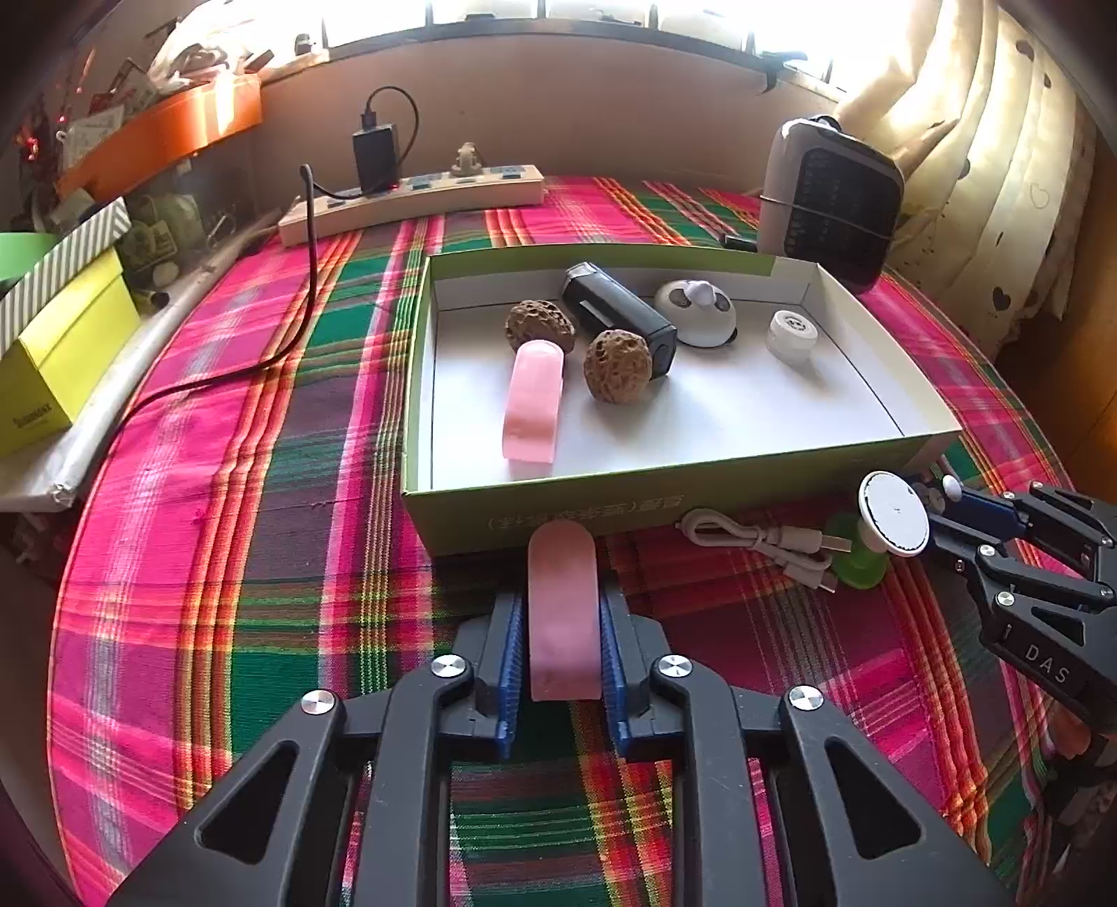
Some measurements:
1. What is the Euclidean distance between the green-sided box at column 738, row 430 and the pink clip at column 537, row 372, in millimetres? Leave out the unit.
89
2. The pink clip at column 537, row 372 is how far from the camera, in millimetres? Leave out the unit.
148
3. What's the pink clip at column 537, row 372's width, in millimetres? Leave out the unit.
17
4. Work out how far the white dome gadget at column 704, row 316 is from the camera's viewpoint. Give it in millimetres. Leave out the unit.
195
